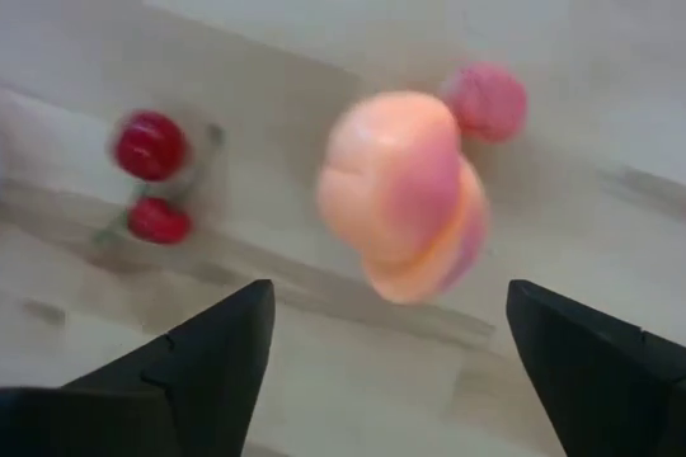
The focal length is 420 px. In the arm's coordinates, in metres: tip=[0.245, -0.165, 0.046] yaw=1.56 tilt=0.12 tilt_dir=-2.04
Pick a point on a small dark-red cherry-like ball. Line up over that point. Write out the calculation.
Small dark-red cherry-like ball: at (153, 144)
Going straight down, the gripper lands at: (404, 277)
Gap right in the image ≈ -0.084 m
Gap up in the image ≈ 0.036 m
Image right, in the arm's axes = (cos(yaw), sin(yaw)) = (cos(1.56), sin(1.56)) = (0.011, 1.000)
Image up, in the arm's axes = (-sin(yaw), cos(yaw)) = (-1.000, 0.011)
Move = gap right · image right + gap up · image up = -0.084 · (0.011, 1.000) + 0.036 · (-1.000, 0.011) = (-0.037, -0.084) m
Target = tip + move = (0.245, -0.165) + (-0.037, -0.084) = (0.208, -0.249) m
Distance to move = √((-0.037)² + (-0.084)²) = 0.092 m
Lined up already (within 0.02 m)? 0.092 ≥ 0.02, so no
